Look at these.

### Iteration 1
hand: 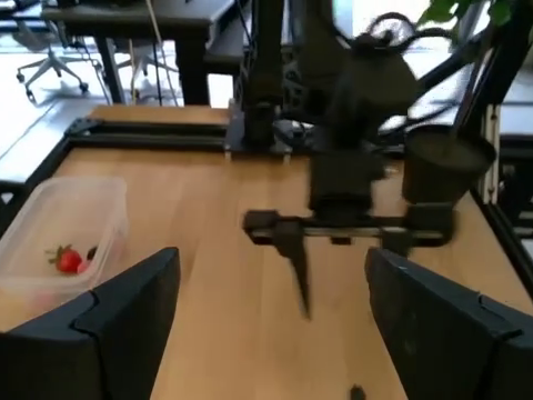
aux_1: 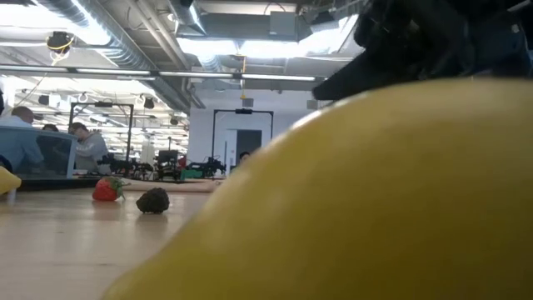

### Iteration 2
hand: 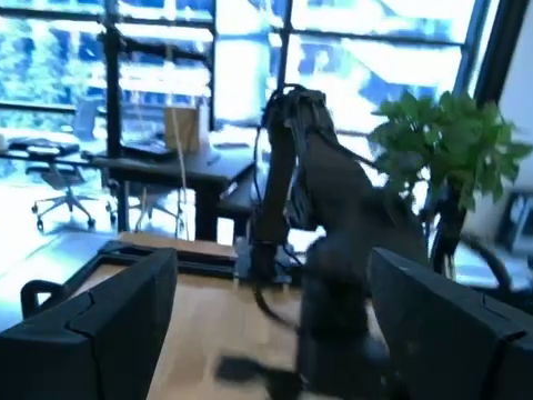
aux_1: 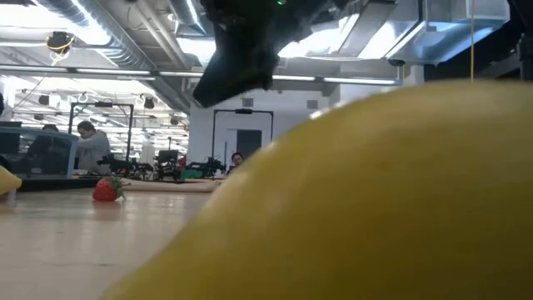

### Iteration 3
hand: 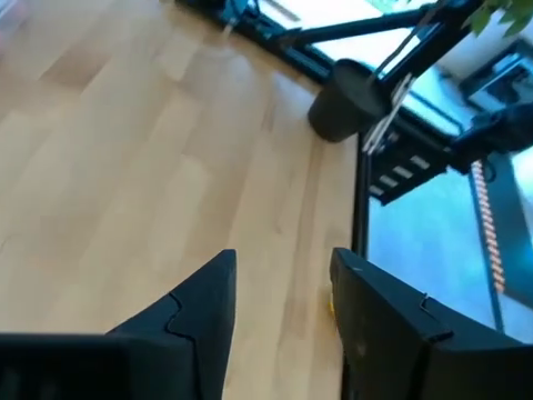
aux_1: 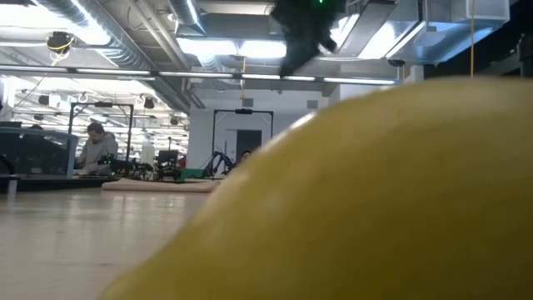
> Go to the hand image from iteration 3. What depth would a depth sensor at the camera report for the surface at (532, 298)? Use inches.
89.6
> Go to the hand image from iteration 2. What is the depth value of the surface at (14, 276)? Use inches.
81.8
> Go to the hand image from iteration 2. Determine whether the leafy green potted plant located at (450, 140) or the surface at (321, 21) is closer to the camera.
leafy green potted plant located at (450, 140)
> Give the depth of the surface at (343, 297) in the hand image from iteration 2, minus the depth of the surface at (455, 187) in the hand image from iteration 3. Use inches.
-86.2
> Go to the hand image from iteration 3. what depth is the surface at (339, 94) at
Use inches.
22.0
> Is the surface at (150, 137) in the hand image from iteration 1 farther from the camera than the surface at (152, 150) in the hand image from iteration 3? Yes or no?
Yes.
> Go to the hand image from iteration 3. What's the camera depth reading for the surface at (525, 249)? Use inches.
98.7
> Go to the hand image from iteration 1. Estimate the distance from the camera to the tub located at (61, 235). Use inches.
19.0
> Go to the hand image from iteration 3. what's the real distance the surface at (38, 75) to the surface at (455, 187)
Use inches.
101.2
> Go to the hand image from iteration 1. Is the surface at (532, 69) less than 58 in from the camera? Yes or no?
No.
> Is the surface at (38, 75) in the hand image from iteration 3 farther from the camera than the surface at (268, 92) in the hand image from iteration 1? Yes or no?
No.
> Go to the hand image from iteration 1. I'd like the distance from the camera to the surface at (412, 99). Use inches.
11.8
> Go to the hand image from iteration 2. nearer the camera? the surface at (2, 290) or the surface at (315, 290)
surface at (315, 290)
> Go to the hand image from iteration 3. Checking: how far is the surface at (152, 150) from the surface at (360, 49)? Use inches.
18.8
